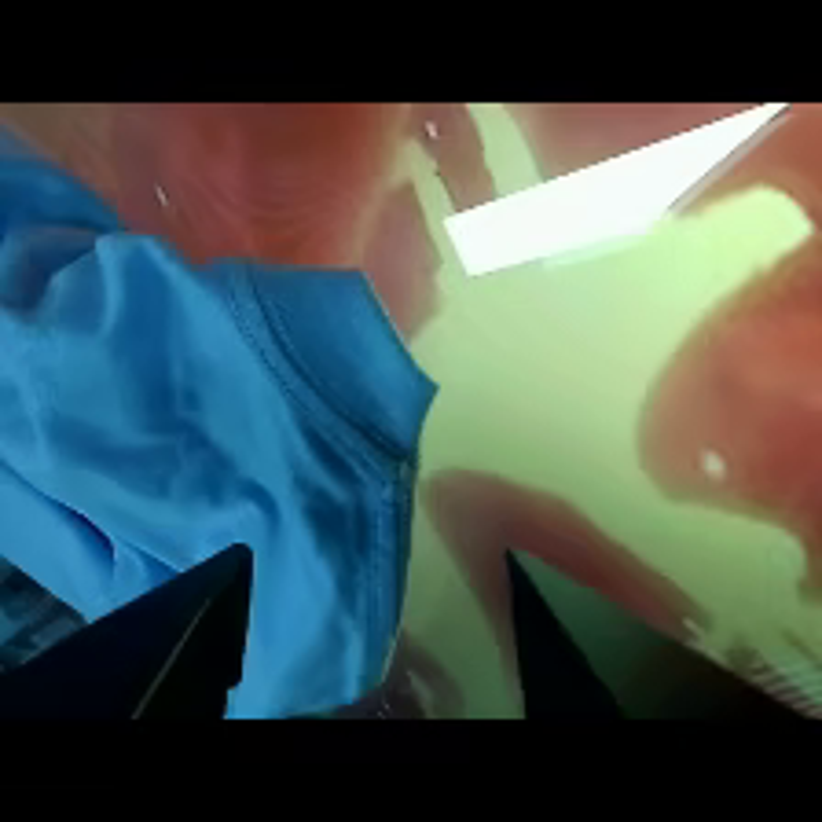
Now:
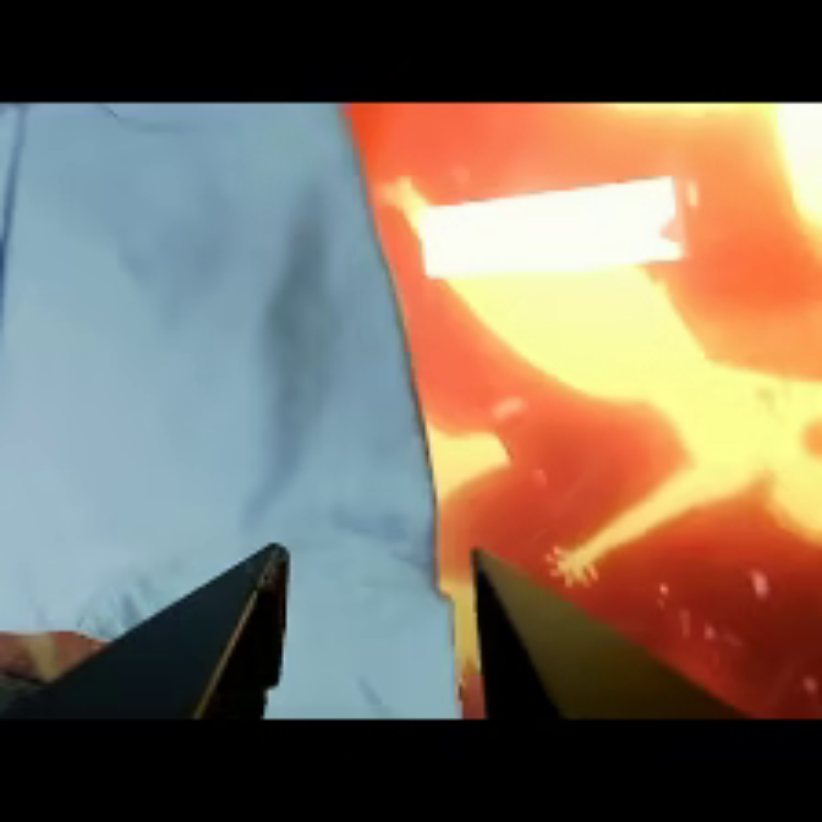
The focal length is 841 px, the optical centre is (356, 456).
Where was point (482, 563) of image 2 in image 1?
on the gripper
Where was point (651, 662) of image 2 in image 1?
on the gripper
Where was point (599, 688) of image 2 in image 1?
on the gripper
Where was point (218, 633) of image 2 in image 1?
on the gripper
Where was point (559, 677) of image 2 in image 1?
on the gripper
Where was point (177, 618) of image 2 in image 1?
on the gripper
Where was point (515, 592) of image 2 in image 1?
on the gripper
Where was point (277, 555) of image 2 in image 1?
on the gripper
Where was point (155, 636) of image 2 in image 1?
on the gripper
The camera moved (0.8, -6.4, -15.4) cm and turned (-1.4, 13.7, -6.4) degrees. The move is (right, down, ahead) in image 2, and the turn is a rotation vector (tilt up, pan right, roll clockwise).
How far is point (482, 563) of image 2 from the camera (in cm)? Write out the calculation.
Same point in image 1: it moves with the camera, so can't triangulate
Depth ~ 15.7 cm
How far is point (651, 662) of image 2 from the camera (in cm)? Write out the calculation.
Same point in image 1: it moves with the camera, so can't triangulate
Depth ~ 11.6 cm
